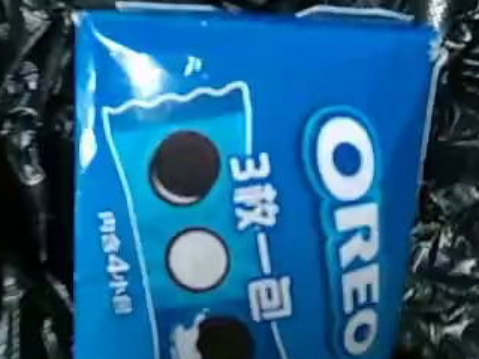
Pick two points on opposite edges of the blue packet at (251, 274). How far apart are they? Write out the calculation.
Actual size ≈ 5.3 cm
Opposite edges: (75, 263), (403, 285)
Size in pixels = sqrt((403 - 75)^2 + (285 - 263)^2) = 329 px
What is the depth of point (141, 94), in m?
0.08
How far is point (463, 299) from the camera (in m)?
0.19
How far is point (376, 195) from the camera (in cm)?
9.1
